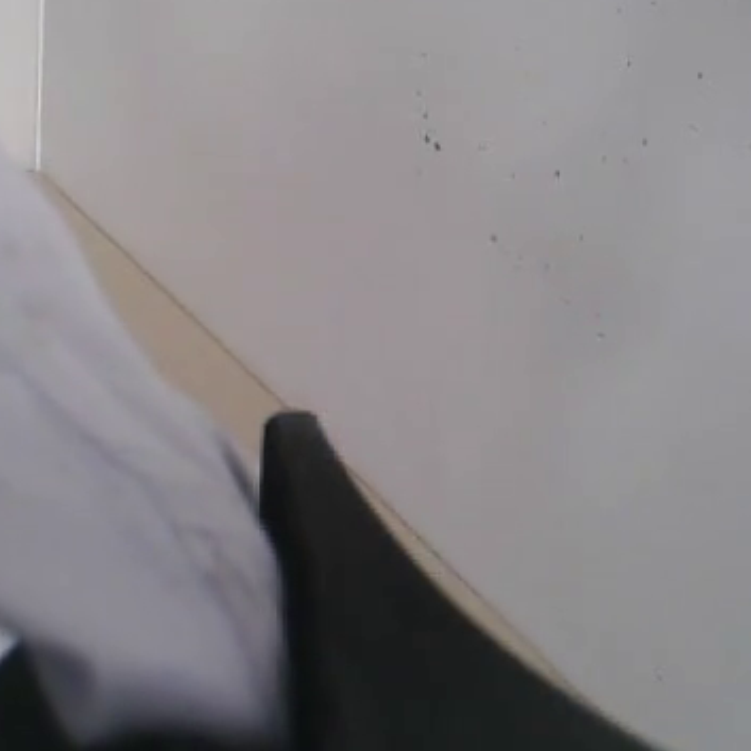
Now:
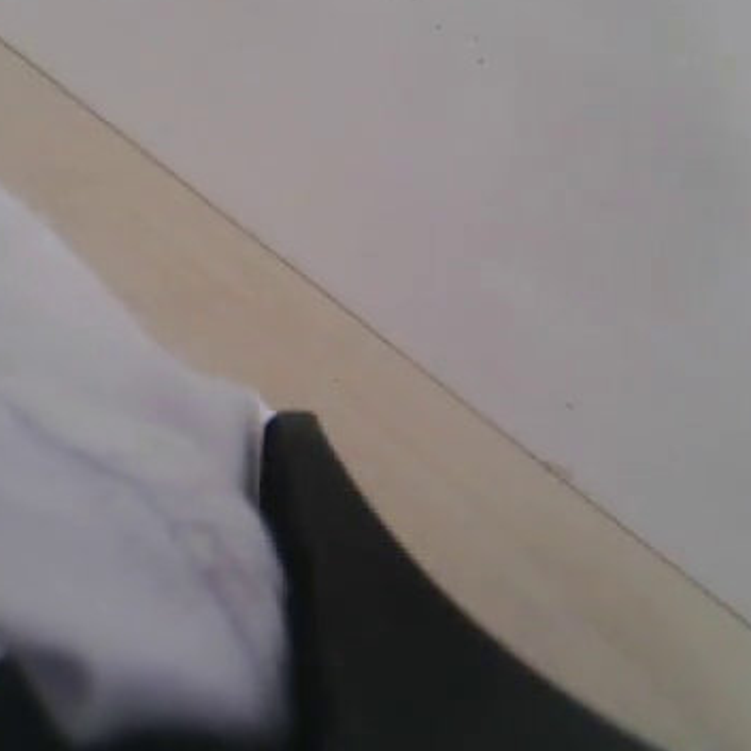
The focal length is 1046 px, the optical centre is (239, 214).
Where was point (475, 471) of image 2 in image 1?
hidden
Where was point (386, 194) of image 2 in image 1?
[489, 443]
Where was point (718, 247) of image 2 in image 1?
out of view
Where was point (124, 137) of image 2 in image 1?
[233, 357]
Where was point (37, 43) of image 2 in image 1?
[164, 262]
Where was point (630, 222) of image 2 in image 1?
[729, 499]
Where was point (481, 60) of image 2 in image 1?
[599, 334]
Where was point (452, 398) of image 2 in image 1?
[531, 655]
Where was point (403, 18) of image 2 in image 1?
[528, 287]
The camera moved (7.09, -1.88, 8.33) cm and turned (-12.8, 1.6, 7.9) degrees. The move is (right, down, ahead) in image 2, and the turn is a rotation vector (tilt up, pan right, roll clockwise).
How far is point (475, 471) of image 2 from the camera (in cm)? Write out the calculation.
Same point in image 1: hidden, so can't triangulate
Depth ≈ 70.5 cm
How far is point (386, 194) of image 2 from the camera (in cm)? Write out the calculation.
Same point in image 1: (489, 443)
Lens distortion: small
Without the rotation = (489, 443) rotated by (12.8, -1.6, -7.9) degrees = (466, 172)
Parallax in x = 466 - 386 = 80 px
Pixels from centre = 466 - 239 = 227 px
Depth = (focal length * move right - pixels from centre * move ahead) / parallax = (1046 * 7.09 - 227 * 8.33) / 80 = (7416.14 - 1890.91) / 80 = 5525.23 / 80 = 69.1 cm
